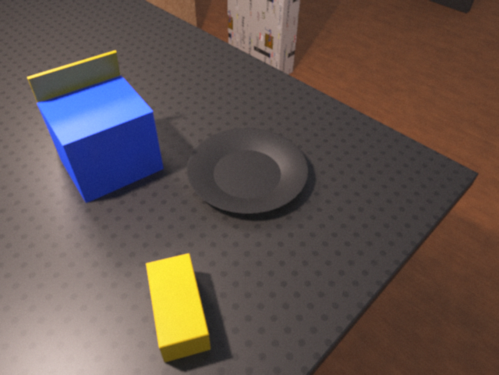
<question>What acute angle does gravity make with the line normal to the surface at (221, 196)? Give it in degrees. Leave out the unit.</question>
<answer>21</answer>
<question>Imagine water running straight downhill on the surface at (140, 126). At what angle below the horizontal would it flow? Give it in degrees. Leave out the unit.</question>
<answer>90</answer>
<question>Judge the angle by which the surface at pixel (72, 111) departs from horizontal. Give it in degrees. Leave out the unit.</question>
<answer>0</answer>
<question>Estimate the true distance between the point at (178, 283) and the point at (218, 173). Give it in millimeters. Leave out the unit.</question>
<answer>217</answer>
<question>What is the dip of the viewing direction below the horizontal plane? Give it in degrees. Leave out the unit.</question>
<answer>47</answer>
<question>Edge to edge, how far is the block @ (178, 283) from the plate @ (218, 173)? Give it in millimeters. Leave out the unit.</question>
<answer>94</answer>
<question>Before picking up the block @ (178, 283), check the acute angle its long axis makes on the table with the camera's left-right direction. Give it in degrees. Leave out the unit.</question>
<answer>74</answer>
